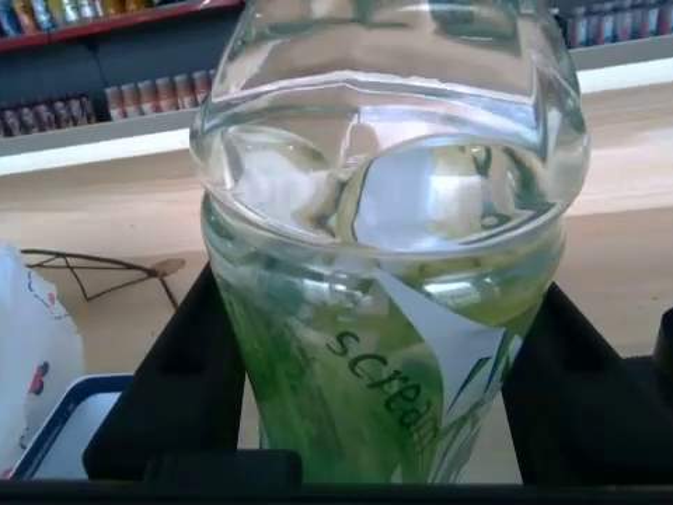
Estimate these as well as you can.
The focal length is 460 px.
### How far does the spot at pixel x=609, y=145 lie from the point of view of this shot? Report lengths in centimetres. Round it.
48

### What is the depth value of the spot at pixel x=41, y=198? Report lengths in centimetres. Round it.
60

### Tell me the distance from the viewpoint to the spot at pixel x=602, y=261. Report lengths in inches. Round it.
17

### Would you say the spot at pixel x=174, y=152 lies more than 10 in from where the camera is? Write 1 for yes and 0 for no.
1

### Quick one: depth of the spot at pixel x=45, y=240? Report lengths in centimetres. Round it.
64

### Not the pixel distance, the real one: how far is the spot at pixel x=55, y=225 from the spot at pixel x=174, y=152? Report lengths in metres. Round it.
0.23

